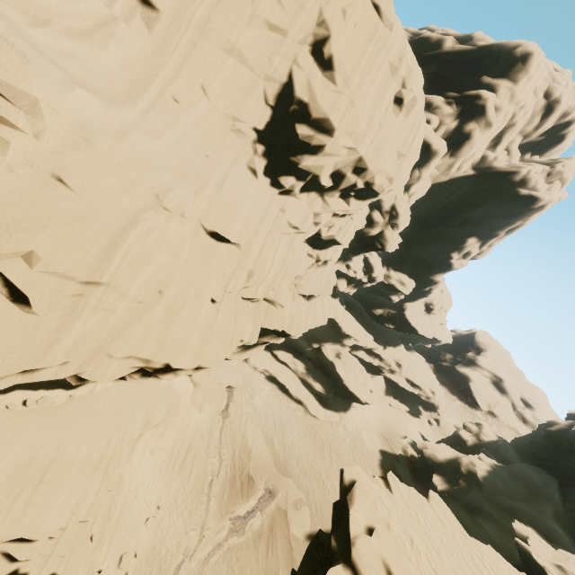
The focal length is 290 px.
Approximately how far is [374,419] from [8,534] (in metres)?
39.5

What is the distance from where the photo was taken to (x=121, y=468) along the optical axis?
2061cm

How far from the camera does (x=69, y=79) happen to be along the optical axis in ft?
19.2

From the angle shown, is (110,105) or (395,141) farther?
(395,141)

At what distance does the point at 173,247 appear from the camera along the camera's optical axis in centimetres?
848

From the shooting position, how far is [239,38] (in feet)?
35.0

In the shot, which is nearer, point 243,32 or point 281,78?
point 243,32

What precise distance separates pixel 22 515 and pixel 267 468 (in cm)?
1742

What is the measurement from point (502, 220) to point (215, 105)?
41.8m

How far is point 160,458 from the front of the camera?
75.6ft

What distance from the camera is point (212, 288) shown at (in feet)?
36.1

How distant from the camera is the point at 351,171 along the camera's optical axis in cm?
1505

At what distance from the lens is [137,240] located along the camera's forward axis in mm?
6855

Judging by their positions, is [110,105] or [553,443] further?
[553,443]

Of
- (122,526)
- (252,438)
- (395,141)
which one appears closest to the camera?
(395,141)

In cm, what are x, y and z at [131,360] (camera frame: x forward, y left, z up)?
(752, 407, -191)

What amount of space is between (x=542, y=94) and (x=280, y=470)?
4691 cm

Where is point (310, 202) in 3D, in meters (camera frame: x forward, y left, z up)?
(15.79, -1.26, 4.66)

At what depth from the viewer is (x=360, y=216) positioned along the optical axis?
19734 millimetres

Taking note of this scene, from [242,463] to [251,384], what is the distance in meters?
8.89

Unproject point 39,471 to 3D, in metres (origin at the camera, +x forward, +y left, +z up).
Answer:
(16.08, 13.84, -10.27)

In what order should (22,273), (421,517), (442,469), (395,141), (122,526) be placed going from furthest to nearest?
(442,469) > (122,526) > (395,141) > (421,517) > (22,273)

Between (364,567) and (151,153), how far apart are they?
12.4 meters
